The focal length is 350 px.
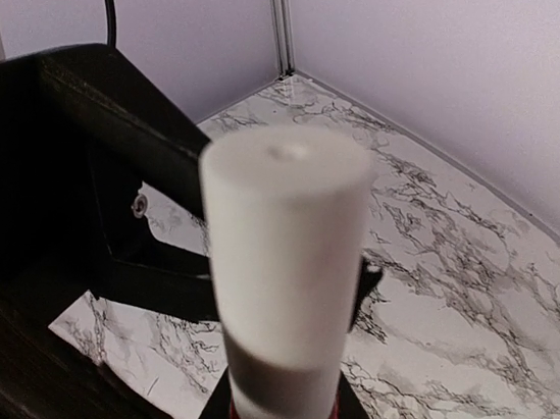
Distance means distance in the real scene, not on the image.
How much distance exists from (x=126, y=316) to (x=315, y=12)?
26.81 inches

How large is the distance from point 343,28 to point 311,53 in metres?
0.131

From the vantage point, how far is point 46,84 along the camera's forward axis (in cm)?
6.5

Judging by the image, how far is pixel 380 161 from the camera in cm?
59.1

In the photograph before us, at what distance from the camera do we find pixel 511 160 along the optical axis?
49.6 cm

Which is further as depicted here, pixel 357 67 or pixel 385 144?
pixel 357 67

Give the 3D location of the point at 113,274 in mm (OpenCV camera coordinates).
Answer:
(-46, 18, 89)

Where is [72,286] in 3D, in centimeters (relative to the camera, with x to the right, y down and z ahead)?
(-6.2, 2.4, 9.2)

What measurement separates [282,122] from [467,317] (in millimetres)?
484

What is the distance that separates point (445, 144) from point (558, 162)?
0.729 ft

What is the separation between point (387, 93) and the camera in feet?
2.133

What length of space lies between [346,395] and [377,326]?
36.7 centimetres

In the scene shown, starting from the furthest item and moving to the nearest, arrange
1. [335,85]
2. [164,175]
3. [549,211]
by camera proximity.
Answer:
1. [335,85]
2. [549,211]
3. [164,175]

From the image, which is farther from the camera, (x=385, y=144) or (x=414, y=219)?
(x=385, y=144)

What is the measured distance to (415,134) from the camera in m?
0.639

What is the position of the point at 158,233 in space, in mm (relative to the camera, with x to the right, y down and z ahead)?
(-194, 40, 541)

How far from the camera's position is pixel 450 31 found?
1.527 feet

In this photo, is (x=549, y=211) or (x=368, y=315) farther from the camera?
(x=549, y=211)

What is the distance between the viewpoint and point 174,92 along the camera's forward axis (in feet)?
2.286

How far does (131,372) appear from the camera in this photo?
0.398m

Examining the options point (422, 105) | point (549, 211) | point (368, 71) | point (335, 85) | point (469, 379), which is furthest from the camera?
point (335, 85)

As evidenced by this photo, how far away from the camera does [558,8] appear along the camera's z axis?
30.0 centimetres

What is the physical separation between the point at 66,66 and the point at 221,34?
722mm
